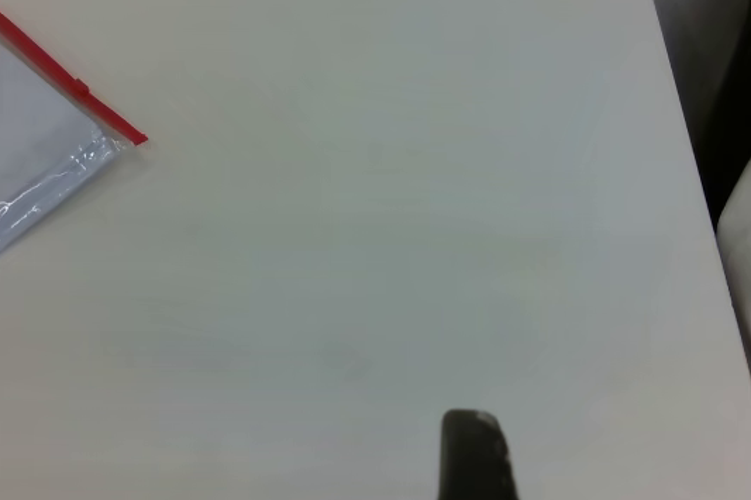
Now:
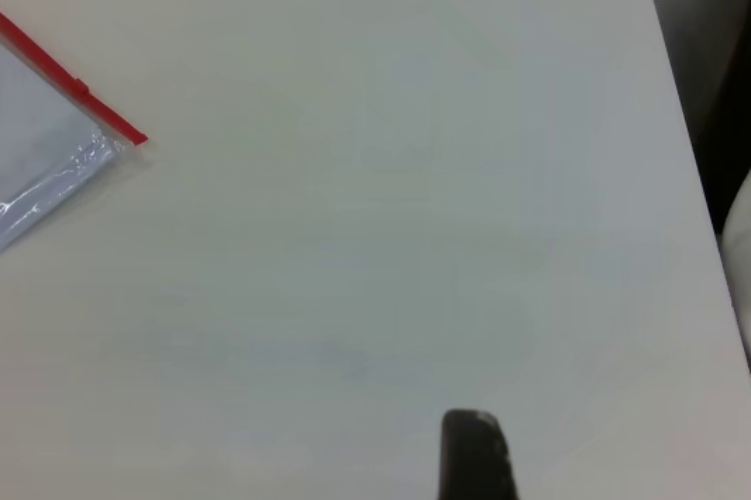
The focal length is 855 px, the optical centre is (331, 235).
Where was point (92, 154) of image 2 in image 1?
[92, 154]
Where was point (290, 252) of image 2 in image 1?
[290, 252]
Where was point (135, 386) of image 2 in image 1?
[135, 386]
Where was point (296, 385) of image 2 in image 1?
[295, 384]
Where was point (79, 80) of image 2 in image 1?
[79, 81]
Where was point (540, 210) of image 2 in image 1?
[539, 210]
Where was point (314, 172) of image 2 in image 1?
[314, 172]
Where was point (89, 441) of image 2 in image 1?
[88, 441]
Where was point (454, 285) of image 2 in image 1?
[453, 285]
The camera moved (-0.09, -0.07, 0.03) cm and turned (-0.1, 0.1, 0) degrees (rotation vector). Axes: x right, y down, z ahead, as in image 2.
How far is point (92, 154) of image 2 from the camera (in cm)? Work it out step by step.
Match in image 1: (92, 154)
Lens distortion: small
With the camera's turn undone = (92, 154) rotated by (0.1, -0.1, 0) degrees = (90, 152)
Parallax in x = 90 − 92 = -2 px, too small to triangulate
Depth by eye ≈ 55.4 cm
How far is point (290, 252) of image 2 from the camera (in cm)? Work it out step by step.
Match in image 1: (290, 252)
Lens distortion: small
With the camera's turn undone = (290, 252) rotated by (0.1, -0.1, 0) degrees = (289, 251)
Parallax in x = 289 − 290 = -1 px, too small to triangulate
Depth by eye ≈ 52.7 cm
